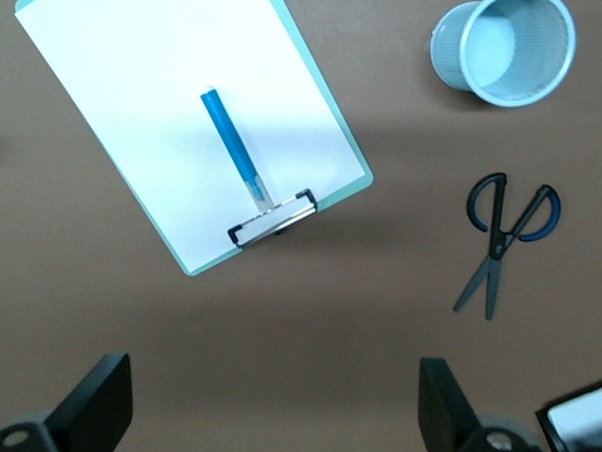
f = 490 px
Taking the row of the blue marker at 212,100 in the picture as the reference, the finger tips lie below it.
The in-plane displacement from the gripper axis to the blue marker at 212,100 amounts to 8 centimeters left and 11 centimeters up.
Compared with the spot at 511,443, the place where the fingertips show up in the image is higher.
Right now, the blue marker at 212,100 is 34 centimeters from the gripper tips.
